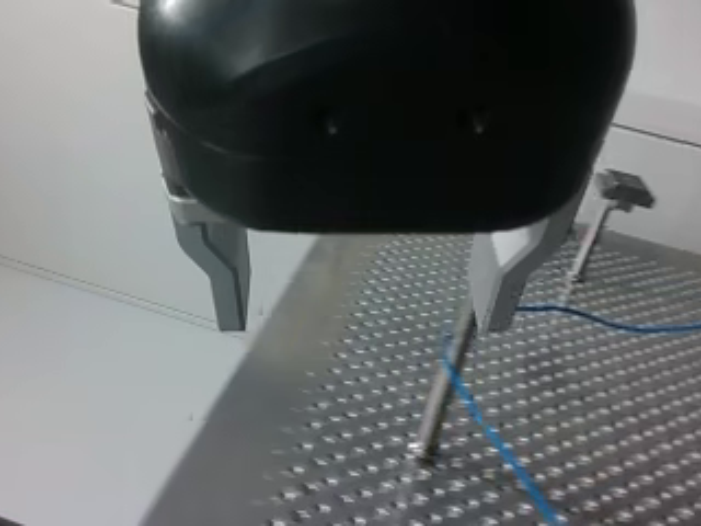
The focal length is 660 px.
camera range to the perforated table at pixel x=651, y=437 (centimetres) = 48
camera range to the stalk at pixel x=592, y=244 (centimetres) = 67
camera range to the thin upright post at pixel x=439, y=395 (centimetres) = 39
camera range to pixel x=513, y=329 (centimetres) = 57
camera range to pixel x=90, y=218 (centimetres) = 151
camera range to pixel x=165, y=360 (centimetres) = 146
